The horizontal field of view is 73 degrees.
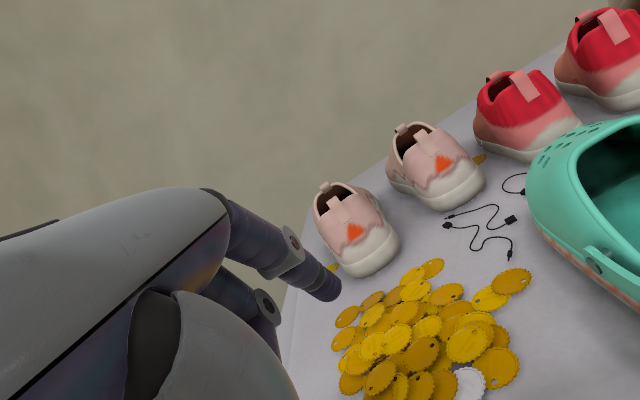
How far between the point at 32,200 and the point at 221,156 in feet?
2.61

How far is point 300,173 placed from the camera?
1579 mm

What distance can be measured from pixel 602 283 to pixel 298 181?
136.8 centimetres

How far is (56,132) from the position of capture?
62.61 inches

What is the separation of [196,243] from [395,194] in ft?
1.77

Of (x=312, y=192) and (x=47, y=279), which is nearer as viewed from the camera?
(x=47, y=279)

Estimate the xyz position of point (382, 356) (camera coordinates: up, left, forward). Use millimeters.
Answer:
(-121, -48, 333)

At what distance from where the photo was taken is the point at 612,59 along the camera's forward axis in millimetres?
400

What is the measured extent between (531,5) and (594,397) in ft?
4.70

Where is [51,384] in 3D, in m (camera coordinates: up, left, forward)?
(-0.024, 0.035, 0.055)

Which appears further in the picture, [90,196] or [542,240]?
[90,196]

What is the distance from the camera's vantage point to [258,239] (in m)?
0.15

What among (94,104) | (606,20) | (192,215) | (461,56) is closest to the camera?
(192,215)

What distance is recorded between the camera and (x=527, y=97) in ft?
1.35

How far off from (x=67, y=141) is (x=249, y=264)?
67.69 inches

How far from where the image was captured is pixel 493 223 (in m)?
0.40

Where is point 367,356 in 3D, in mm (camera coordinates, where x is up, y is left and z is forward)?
(-124, -38, 340)

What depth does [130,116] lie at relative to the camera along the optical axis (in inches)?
61.06

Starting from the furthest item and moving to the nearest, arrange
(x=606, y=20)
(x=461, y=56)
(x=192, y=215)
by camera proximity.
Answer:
1. (x=461, y=56)
2. (x=606, y=20)
3. (x=192, y=215)

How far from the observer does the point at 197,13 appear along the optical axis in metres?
1.42

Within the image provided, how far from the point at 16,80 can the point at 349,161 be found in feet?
4.02

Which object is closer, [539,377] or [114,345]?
[114,345]

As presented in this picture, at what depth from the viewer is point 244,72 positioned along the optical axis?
4.828 ft
